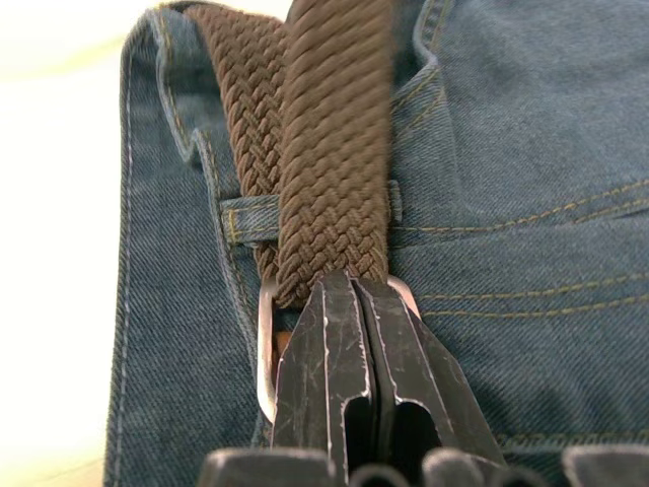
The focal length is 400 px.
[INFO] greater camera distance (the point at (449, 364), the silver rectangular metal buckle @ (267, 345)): The silver rectangular metal buckle @ (267, 345).
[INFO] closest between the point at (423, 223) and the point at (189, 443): The point at (189, 443).
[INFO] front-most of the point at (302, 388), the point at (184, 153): The point at (302, 388).
